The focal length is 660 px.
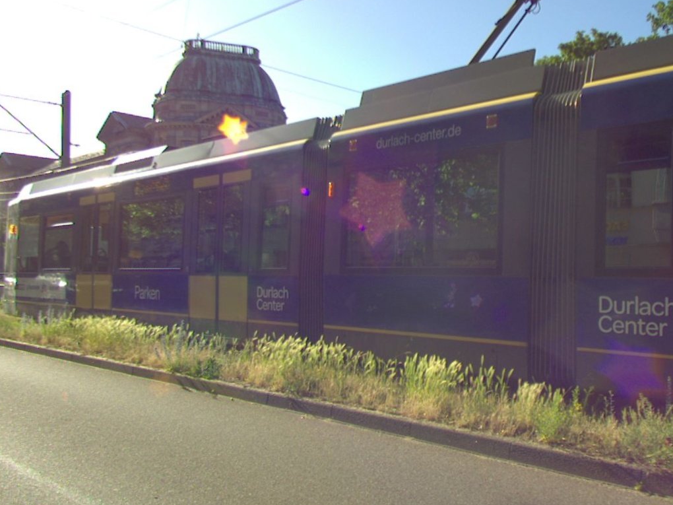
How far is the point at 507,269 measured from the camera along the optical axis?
6.24 m

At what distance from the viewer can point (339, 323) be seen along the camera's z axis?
7925 mm

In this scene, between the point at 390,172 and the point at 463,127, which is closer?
the point at 463,127

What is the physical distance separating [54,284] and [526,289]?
36.9 ft

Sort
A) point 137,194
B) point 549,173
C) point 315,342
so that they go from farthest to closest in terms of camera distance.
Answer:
point 137,194
point 315,342
point 549,173

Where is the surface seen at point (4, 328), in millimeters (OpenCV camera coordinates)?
(-6327, 1424, 13603)

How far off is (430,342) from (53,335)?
321 inches

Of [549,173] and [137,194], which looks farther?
[137,194]

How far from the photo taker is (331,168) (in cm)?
830

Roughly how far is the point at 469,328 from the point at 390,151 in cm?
220

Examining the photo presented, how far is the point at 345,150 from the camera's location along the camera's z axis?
7.97m

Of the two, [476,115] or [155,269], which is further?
[155,269]

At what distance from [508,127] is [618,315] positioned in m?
2.10

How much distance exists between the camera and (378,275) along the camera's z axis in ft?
24.5

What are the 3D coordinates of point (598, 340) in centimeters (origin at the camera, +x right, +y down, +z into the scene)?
(226, 74, 543)

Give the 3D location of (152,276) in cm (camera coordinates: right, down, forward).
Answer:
(-301, 40, 1136)

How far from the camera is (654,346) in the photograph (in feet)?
16.6

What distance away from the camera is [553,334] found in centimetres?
577

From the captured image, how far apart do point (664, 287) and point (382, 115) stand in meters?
3.76

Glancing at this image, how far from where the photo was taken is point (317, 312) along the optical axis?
27.0 feet

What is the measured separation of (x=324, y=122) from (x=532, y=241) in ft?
11.8

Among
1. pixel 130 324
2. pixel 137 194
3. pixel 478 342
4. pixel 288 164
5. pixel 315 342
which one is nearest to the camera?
pixel 478 342

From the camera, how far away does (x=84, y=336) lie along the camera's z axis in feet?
36.9
